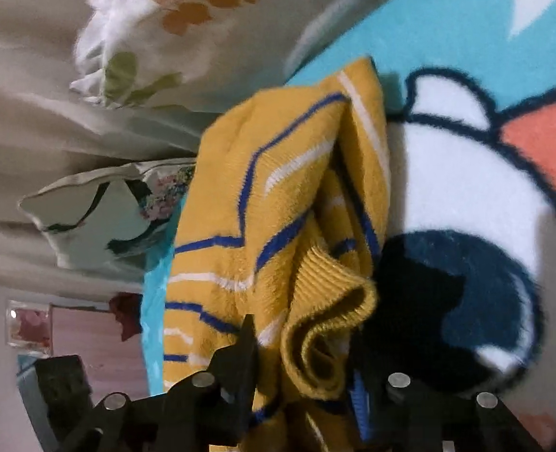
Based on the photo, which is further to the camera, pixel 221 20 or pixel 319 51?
pixel 319 51

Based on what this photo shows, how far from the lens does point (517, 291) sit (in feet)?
0.265

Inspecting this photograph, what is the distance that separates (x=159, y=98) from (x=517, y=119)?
29.0 cm

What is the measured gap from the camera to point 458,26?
111 millimetres

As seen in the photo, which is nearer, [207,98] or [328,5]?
[328,5]

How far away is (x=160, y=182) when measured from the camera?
43.9 centimetres

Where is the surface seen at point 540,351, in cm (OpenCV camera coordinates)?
(9.2, 4.3, 6.7)

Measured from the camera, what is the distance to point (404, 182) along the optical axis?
5.37 inches

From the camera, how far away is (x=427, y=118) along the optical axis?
0.419 feet

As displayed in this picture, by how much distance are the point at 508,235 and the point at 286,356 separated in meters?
0.094

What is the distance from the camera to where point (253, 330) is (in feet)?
0.361

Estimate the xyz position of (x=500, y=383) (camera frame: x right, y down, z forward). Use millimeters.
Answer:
(83, 58, 77)

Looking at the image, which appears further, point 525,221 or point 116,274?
point 116,274

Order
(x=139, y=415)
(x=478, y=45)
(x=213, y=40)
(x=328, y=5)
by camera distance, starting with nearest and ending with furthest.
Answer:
(x=139, y=415) → (x=478, y=45) → (x=328, y=5) → (x=213, y=40)

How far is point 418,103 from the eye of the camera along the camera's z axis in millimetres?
133

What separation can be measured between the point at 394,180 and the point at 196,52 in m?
0.179

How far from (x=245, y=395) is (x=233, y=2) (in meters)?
0.214

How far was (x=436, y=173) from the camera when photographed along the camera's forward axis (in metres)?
0.121

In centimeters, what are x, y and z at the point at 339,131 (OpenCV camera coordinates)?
(2.9, -4.6, 13.6)

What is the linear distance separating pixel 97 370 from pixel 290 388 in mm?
2101

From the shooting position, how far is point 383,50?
157mm

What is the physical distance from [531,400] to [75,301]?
2.085 m

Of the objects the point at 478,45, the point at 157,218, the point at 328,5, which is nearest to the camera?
the point at 478,45
